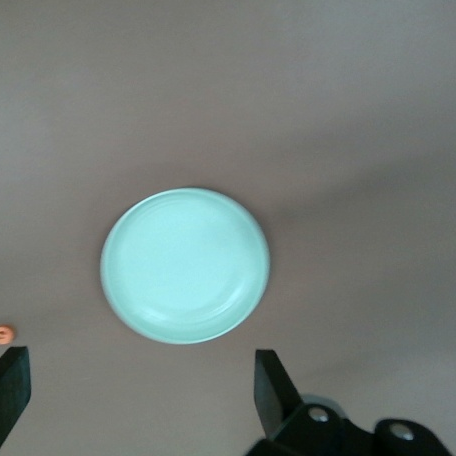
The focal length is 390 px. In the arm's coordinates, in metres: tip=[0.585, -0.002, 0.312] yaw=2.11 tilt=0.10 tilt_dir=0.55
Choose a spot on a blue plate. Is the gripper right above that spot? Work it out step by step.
Blue plate: pixel (185, 261)
Going straight down, the gripper lands at: (159, 212)
Error right in the picture ≈ 0.031 m
Error up in the picture ≈ -0.064 m
Picture right, in the arm's axes = (cos(yaw), sin(yaw)) = (cos(2.11), sin(2.11)) = (-0.513, 0.858)
Picture up, in the arm's axes = (-sin(yaw), cos(yaw)) = (-0.858, -0.513)
Move = error right · picture right + error up · picture up = 0.031 · (-0.513, 0.858) + (-0.064) · (-0.858, -0.513) = (0.039, 0.059) m
Target = tip + move = (0.585, -0.002) + (0.039, 0.059) = (0.624, 0.057) m
Distance to move = √(0.039² + 0.059²) = 0.071 m
Lined up (within 0.02 m)? 0.071 ≥ 0.02, so no
